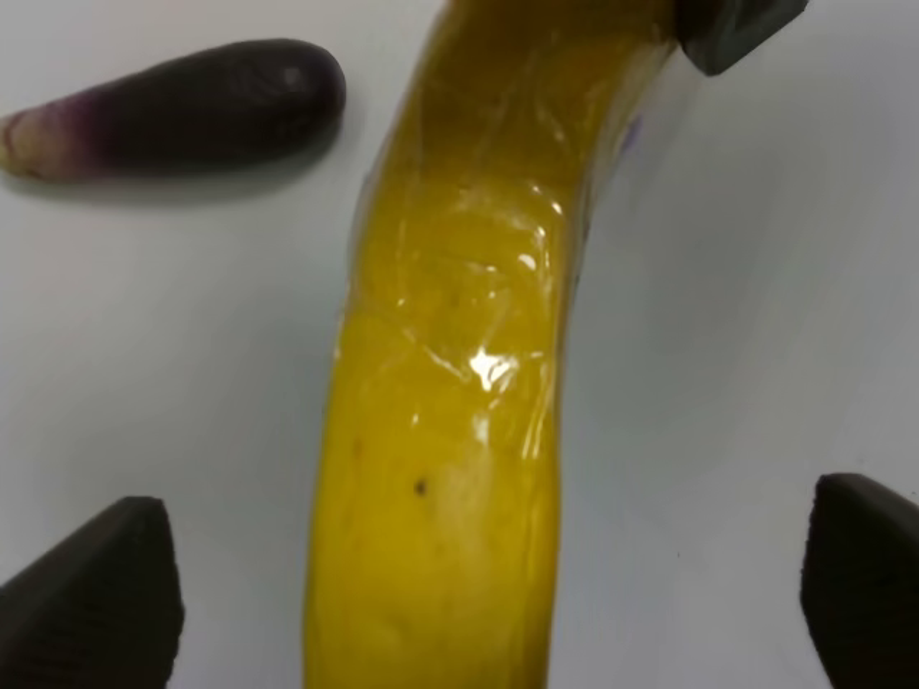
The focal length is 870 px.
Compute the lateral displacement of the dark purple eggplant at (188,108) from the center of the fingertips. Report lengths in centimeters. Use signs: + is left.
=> +9.7
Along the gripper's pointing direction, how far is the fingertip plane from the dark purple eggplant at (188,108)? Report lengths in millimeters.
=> 219
